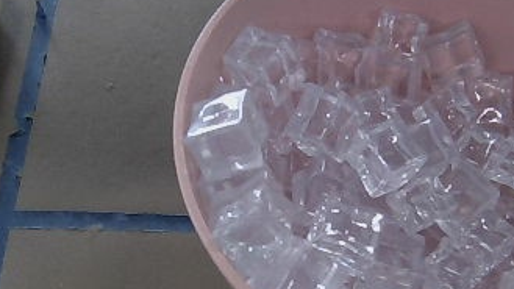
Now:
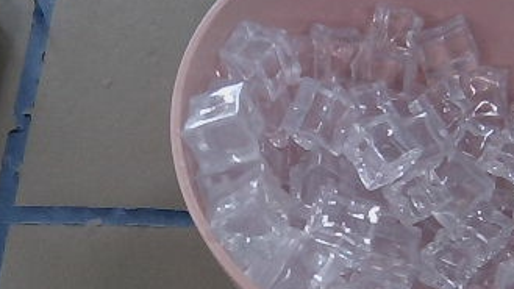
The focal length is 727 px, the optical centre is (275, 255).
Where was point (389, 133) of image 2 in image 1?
[394, 140]
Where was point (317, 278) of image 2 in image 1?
[320, 288]
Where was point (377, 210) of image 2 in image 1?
[380, 218]
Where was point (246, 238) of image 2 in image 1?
[248, 247]
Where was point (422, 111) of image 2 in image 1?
[426, 118]
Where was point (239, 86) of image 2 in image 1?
[243, 93]
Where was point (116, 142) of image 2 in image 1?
[117, 147]
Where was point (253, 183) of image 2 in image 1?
[257, 192]
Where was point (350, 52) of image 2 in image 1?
[355, 57]
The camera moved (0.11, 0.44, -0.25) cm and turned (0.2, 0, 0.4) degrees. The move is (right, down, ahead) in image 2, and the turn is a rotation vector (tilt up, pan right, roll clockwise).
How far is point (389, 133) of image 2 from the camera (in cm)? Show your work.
Match in image 1: (394, 140)
Lens distortion: small
Without the rotation = (394, 140) rotated by (-0.2, 0, -0.4) degrees = (393, 142)
Disparity in y = 142 - 133 = 9 px, too small to triangulate
Estimated depth ≈ 29.7 cm
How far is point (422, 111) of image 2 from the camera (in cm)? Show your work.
Match in image 1: (426, 118)
Lens distortion: small
Without the rotation = (426, 118) rotated by (-0.2, 0, -0.4) degrees = (425, 120)
Disparity in y = 120 - 111 = 9 px, too small to triangulate
Estimated depth ≈ 30.5 cm
